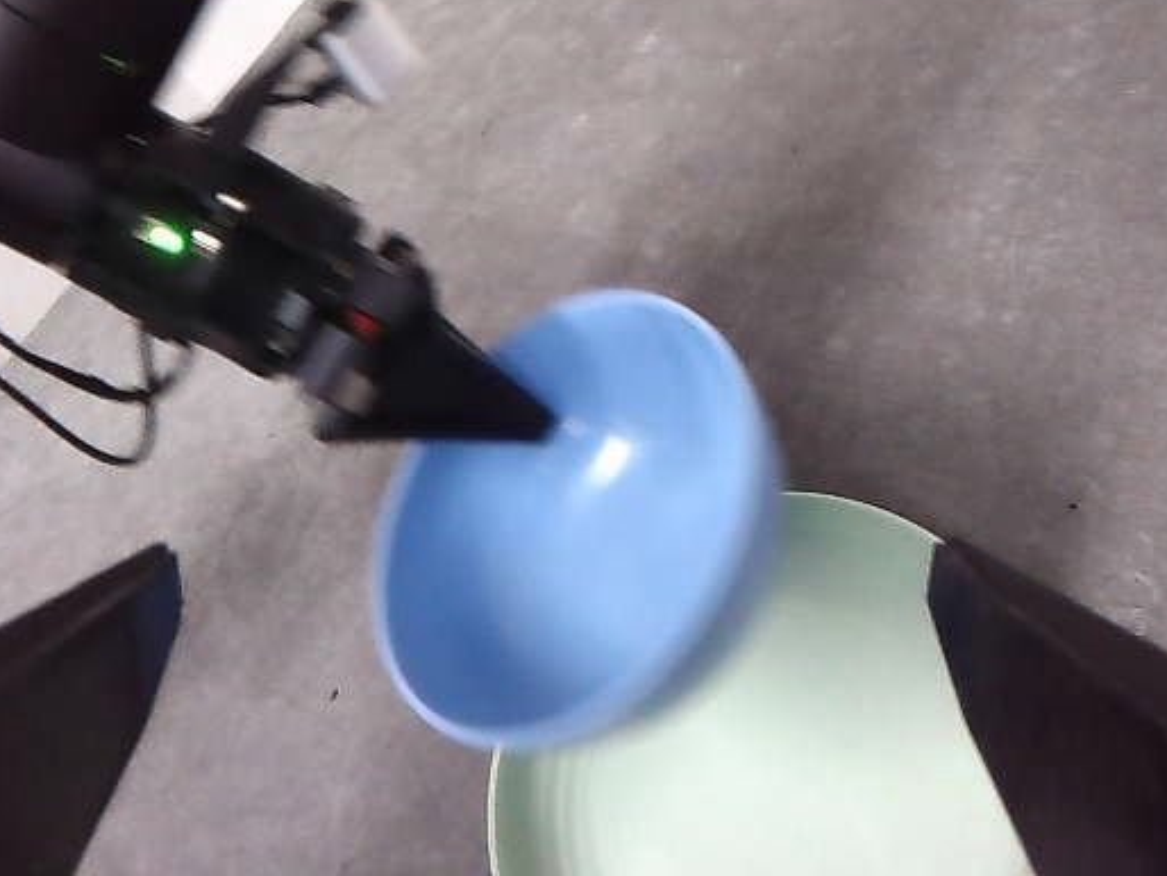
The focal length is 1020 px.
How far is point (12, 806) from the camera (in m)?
0.09
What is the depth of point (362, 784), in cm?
43.1
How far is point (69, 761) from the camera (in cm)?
9.9
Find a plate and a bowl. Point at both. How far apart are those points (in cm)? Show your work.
Plate: at (829, 740), depth ≈ 35.2 cm
Bowl: at (571, 516), depth ≈ 35.5 cm
Difference across the image ≈ 11.6 cm
Depth difference = 35.5 - 35.2 = 0.3 cm
Distance = √(difference across the image² + depth difference²) = √(11.6² + 0.3²) = 11.6 cm
